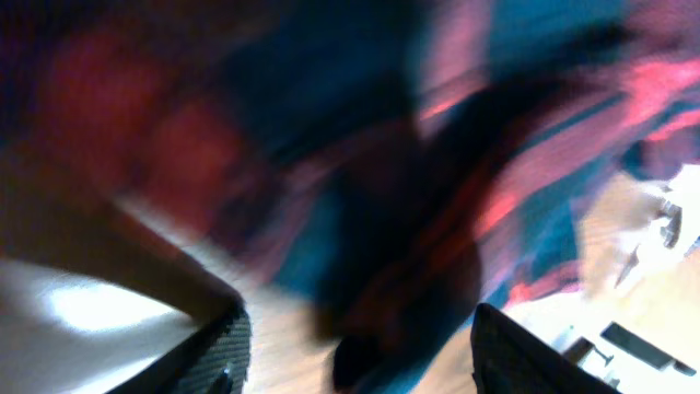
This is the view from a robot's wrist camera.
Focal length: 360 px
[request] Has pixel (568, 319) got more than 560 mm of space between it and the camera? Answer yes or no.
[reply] No.
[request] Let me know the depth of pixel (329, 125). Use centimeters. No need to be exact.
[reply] Approximately 8 cm.
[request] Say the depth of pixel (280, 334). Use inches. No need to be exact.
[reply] Approximately 4 in.
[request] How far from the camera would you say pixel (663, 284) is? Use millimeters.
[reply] Approximately 754 mm.
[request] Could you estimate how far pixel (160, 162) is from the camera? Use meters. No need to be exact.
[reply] Approximately 0.07 m.
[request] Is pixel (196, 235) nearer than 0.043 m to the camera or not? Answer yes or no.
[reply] No.
